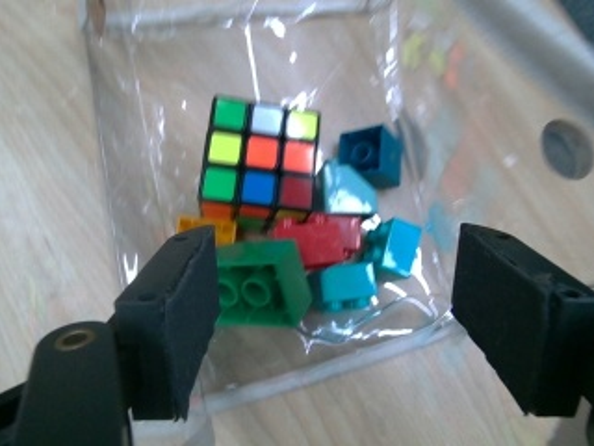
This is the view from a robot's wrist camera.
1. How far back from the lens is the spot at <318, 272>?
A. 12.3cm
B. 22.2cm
B
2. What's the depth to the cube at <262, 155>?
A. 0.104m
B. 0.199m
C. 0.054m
B
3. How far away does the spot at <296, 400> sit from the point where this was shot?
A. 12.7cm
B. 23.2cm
B
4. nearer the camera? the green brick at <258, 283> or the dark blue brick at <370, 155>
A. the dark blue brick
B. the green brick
B
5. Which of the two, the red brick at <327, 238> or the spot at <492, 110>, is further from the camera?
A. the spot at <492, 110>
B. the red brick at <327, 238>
A
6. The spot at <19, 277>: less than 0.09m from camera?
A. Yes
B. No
B
